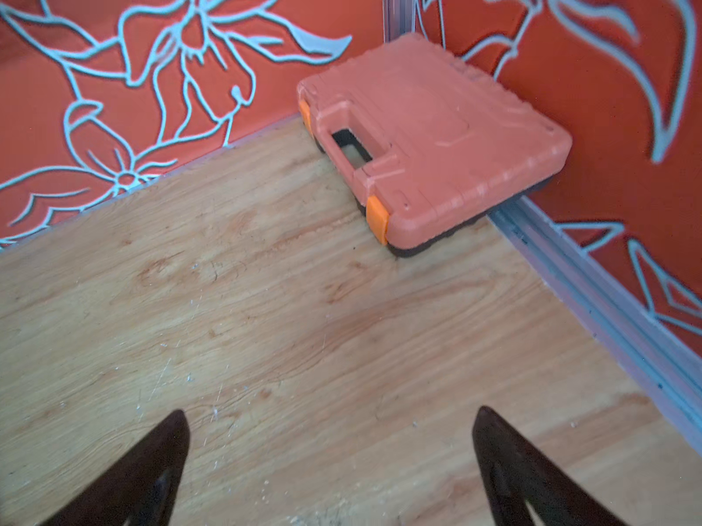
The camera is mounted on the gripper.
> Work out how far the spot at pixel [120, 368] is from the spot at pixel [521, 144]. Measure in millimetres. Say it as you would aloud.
Four hundred forty-four millimetres.
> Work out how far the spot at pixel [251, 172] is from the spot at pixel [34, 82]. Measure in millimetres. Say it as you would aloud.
Two hundred ninety millimetres.
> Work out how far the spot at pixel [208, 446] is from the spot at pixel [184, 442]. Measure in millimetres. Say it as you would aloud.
One hundred ninety millimetres.
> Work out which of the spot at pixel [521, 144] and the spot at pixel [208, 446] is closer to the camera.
The spot at pixel [208, 446].
